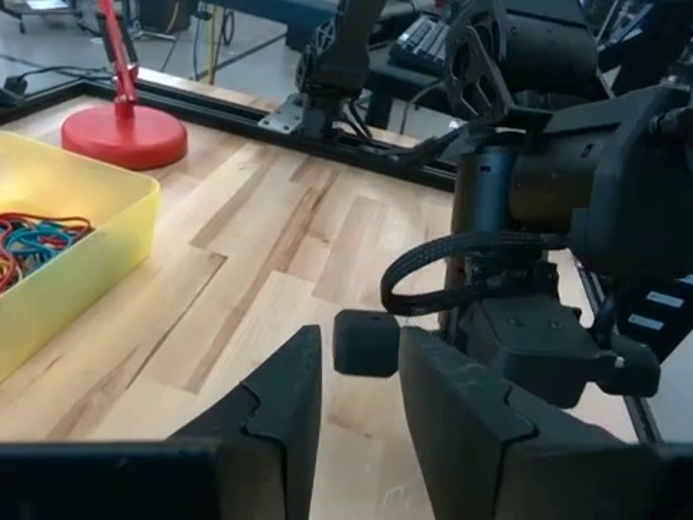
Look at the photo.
> For this image, determine the depth of the spot at column 384, row 465.
29.9 cm
> How far does the spot at column 181, row 230 sit from the spot at column 249, row 57?
370.3 cm
> What's the depth of the spot at column 443, row 221 in this frame?
58.6 cm
> Along the viewing direction, how far away is the spot at column 181, row 230?
45.9 cm
> Tell me how far into the scene the spot at column 604, row 247 sits, measured from the camera.
19.3 cm
